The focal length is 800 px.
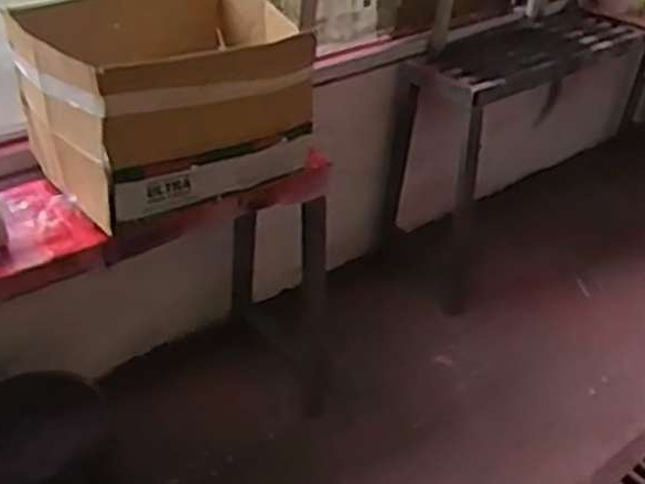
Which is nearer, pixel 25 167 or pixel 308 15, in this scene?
pixel 25 167

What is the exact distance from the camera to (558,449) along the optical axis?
200.0cm

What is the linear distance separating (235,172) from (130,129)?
222mm

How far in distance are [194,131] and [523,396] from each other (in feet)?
4.039

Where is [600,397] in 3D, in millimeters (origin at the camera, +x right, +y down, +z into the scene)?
(771, 431, 2165)

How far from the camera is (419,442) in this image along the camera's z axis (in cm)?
196.8

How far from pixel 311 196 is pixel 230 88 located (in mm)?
381

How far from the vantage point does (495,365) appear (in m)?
2.290

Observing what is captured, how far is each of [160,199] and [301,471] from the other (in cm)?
76.8

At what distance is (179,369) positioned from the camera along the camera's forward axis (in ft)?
7.100

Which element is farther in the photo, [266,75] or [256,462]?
[256,462]

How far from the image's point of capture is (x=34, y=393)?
1.765 m

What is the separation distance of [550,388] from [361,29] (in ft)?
3.740

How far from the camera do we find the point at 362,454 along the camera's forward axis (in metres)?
1.922

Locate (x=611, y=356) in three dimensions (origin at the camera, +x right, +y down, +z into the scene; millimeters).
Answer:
(847, 335, 2293)

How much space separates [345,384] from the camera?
2.099m

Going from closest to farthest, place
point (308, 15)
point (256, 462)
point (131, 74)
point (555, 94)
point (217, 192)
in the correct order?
point (131, 74) → point (217, 192) → point (256, 462) → point (308, 15) → point (555, 94)

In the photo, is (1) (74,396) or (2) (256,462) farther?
(2) (256,462)

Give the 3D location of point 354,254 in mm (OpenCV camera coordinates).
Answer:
(108, 41, 2673)

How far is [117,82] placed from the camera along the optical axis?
137.8 cm

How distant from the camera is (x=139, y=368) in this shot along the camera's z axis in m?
2.197

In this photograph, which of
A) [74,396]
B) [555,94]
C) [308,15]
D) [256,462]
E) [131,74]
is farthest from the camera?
[555,94]

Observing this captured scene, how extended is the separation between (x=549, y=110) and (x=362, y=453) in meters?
1.500
